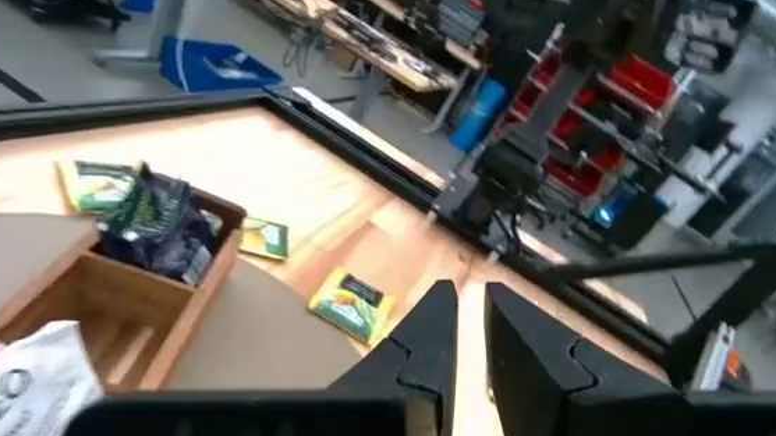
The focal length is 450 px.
tool-frame move to the wooden tray at pixel (x=140, y=311) - Left by 19.0 cm, down by 8.8 cm, forward by 14.5 cm.
